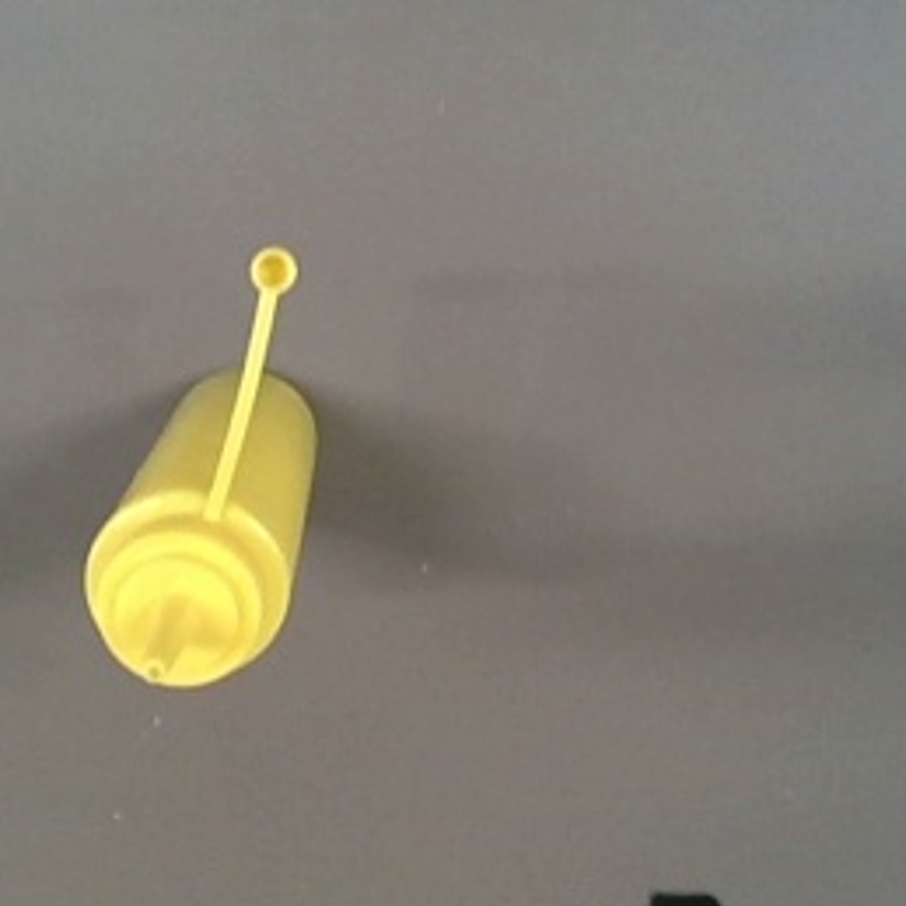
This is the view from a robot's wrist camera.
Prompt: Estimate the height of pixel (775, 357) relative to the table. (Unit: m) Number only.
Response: 0.000

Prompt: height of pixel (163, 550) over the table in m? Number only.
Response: 0.149

